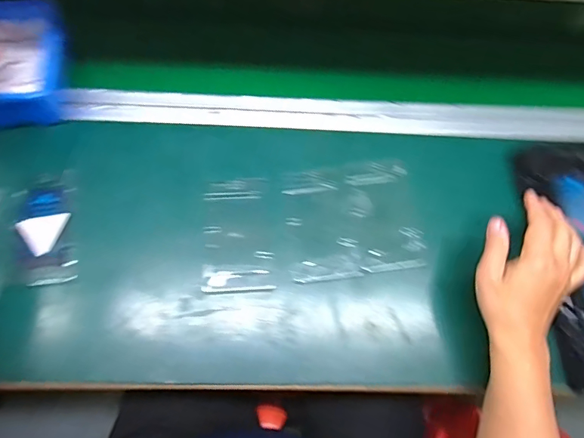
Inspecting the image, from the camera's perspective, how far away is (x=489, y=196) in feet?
1.638

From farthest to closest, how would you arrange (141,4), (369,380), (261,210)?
1. (141,4)
2. (261,210)
3. (369,380)

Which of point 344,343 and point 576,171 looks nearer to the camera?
point 344,343

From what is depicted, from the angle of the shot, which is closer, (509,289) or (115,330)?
(509,289)

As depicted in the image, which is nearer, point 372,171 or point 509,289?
point 509,289

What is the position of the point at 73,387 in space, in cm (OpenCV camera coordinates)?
(-20.7, 16.0, 40.4)

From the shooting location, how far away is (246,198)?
48.5 centimetres

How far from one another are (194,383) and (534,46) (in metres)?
0.923

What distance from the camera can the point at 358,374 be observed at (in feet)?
1.429

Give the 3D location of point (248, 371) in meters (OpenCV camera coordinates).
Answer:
(-0.044, 0.157, 0.437)

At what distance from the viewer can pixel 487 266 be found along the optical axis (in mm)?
409

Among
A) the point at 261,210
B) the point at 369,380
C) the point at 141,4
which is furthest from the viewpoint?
the point at 141,4

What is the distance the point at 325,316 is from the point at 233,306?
3.92 inches

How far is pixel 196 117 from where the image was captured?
53.4 centimetres

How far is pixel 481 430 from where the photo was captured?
40.6cm

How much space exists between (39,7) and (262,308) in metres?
0.426

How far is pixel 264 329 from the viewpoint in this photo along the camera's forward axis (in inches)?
17.74

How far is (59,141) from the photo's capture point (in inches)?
20.11

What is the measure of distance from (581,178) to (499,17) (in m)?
0.522

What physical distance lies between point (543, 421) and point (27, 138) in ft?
2.006

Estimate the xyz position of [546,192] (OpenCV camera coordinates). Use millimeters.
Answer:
(296, -31, 494)

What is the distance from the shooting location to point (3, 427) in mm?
962

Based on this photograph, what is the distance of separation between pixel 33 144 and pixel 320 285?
14.80 inches
